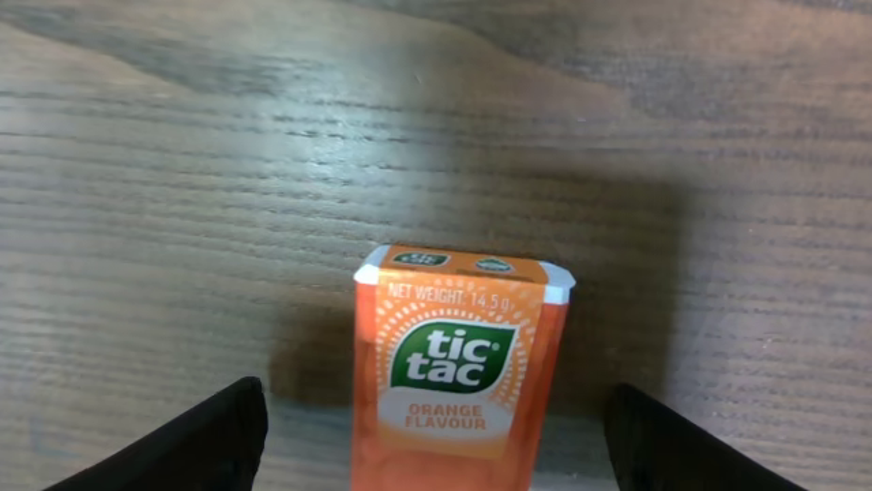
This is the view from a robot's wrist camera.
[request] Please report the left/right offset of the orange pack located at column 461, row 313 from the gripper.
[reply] right 6 millimetres
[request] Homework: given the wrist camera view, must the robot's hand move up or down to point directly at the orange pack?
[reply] up
